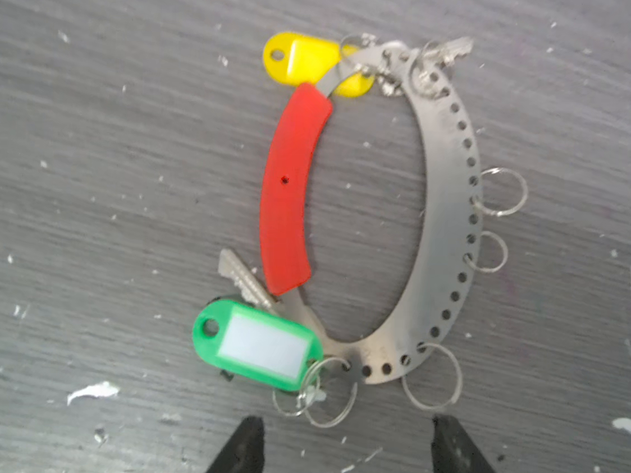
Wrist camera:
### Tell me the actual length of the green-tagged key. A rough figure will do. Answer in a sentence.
In the real world, the longest dimension of the green-tagged key is about 5cm.

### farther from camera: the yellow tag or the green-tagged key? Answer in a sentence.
When the yellow tag and the green-tagged key are compared by camera distance, the farther is the yellow tag.

